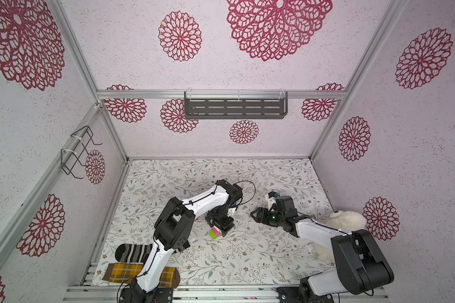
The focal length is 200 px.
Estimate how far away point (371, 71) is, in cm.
84.1
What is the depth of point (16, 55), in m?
0.571
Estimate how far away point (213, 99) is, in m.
0.972
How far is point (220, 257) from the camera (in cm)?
86.1
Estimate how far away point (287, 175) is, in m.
1.155
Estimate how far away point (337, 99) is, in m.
0.975
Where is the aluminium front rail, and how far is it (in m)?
(99, 299), 0.768 m
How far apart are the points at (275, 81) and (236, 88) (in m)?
0.177
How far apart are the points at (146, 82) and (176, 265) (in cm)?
83.3
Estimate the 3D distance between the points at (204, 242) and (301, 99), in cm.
84.1
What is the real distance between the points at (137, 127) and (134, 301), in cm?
83.4
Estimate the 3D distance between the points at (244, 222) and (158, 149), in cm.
68.2
